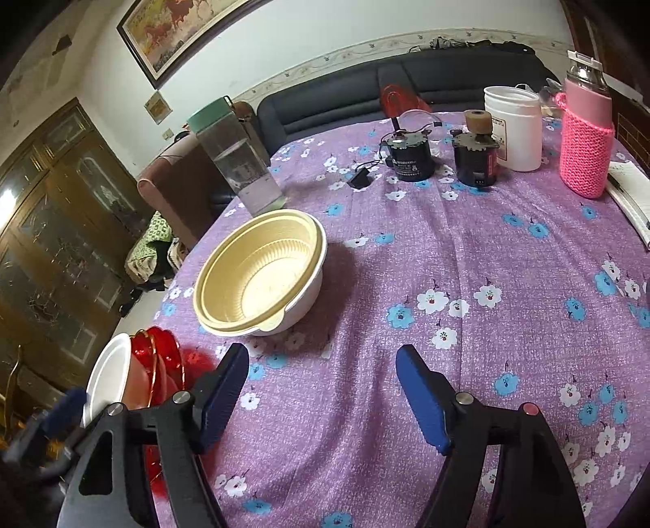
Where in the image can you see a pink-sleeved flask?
(585, 137)

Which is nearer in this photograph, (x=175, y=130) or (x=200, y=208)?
(x=200, y=208)

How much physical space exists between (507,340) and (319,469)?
0.559ft

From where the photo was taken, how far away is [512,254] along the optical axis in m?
0.183

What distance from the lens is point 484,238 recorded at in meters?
0.206

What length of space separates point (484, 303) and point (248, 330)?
19.2 centimetres

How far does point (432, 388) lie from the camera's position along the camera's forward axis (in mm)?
74

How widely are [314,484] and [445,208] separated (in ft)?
0.976

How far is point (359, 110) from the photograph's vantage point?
111.0cm

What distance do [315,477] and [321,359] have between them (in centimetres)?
10.1

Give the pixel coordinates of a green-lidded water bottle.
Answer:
(235, 159)

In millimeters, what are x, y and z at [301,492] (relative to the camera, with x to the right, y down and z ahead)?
(-15, 158, 136)

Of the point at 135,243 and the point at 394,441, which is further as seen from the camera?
the point at 135,243

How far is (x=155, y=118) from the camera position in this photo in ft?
5.472

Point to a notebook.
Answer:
(633, 199)

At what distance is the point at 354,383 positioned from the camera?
181 millimetres

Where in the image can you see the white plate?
(108, 373)

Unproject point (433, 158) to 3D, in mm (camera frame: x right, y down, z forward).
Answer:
(168, -183, 314)

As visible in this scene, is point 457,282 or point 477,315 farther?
point 457,282

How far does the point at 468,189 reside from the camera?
25.4 cm

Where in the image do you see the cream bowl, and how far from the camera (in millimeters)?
(260, 272), 291 millimeters

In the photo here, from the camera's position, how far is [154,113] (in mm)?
1608

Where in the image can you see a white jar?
[514, 126]
